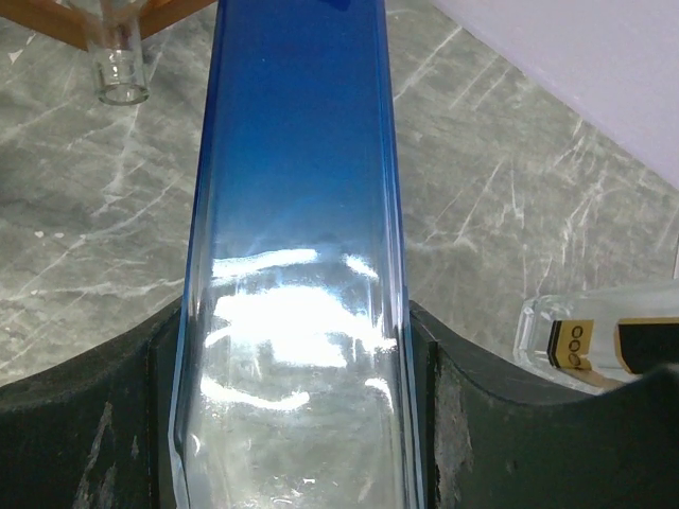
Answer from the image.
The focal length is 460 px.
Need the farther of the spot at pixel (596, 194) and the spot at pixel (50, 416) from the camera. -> the spot at pixel (596, 194)
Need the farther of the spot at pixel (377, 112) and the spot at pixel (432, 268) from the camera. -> the spot at pixel (432, 268)
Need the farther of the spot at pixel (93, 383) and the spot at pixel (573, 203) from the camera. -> the spot at pixel (573, 203)
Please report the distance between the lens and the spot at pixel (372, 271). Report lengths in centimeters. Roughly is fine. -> 13 cm
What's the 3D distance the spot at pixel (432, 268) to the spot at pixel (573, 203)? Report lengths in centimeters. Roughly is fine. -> 18 cm
